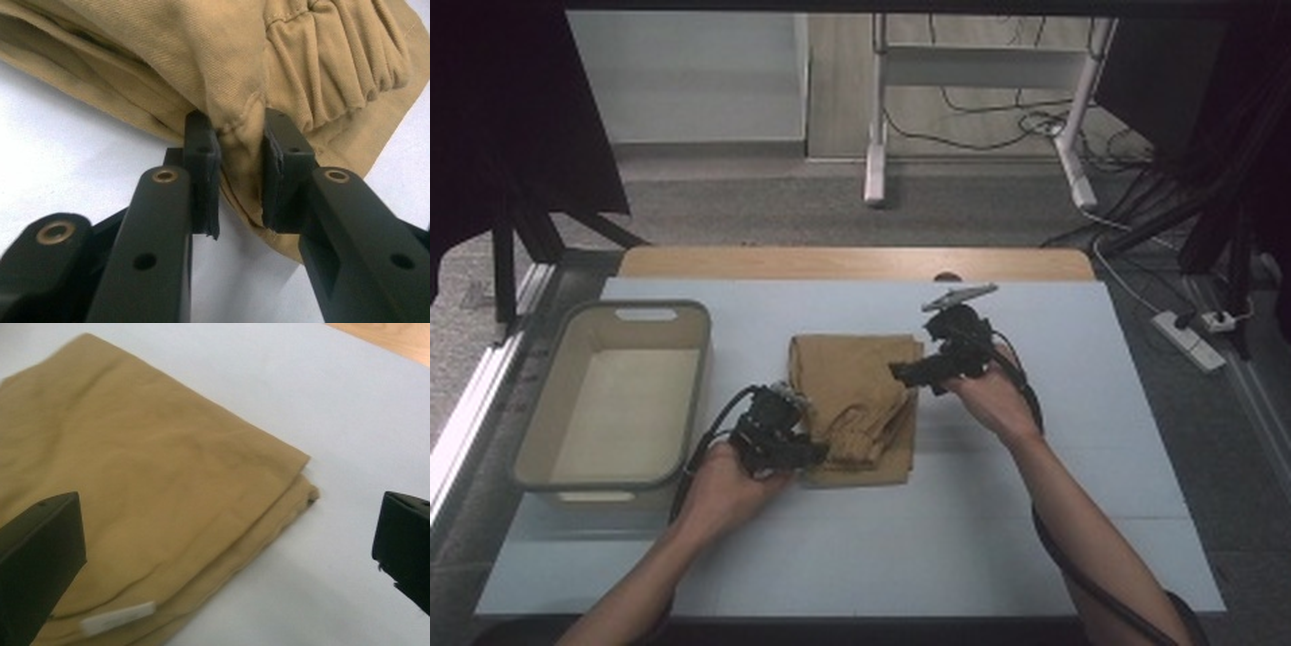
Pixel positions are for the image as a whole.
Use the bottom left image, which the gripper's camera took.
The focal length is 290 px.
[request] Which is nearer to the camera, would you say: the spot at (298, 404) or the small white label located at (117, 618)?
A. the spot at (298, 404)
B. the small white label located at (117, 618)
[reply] B
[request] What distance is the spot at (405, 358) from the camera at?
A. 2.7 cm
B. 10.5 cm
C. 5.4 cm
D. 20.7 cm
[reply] D
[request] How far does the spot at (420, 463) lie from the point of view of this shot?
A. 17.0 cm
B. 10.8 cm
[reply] A
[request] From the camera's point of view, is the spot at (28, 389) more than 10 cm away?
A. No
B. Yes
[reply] B
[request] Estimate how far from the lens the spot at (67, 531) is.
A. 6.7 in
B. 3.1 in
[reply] B
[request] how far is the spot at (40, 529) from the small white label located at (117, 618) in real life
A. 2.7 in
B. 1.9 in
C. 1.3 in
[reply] A
